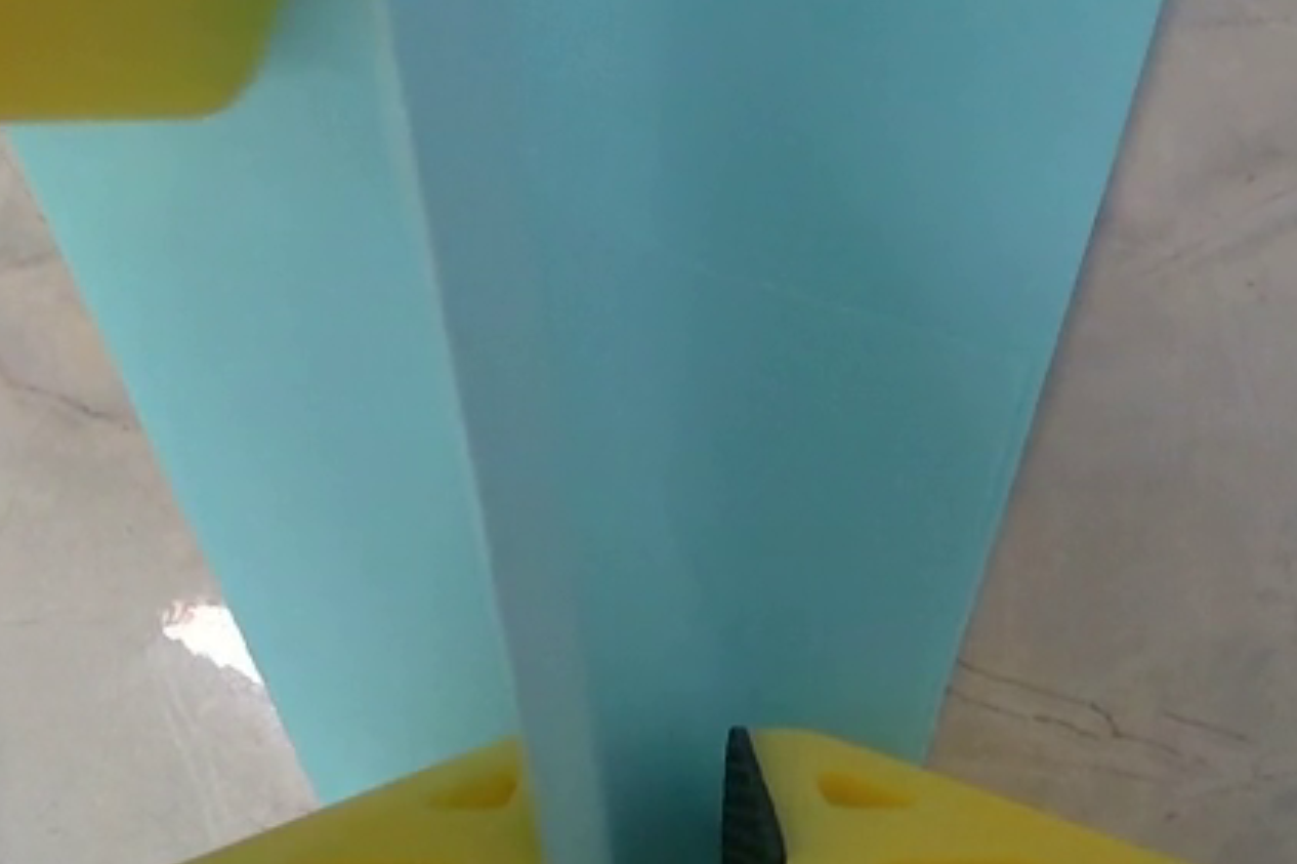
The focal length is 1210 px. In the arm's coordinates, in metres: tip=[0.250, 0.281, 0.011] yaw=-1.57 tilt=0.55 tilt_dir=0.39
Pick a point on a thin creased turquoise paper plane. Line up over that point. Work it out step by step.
Thin creased turquoise paper plane: pixel (607, 284)
Going straight down, the gripper lands at: (671, 785)
Offset right in the picture ≈ -0.005 m
Offset up in the picture ≈ 0.039 m
Picture right, in the arm's axes = (cos(yaw), sin(yaw)) = (cos(-1.57), sin(-1.57)) = (0.001, -1.000)
Picture up, in the arm's axes = (-sin(yaw), cos(yaw)) = (1.000, 0.001)
Move = offset right × picture right + offset up × picture up = -0.005 × (0.001, -1.000) + 0.039 × (1.000, 0.001) = (0.039, 0.005) m
Target = tip + move = (0.250, 0.281) + (0.039, 0.005) = (0.289, 0.286) m
Length of the move = √(0.039² + 0.005²) = 0.039 m
Already lined up (within 0.02 m)? 0.039 ≥ 0.02, so no
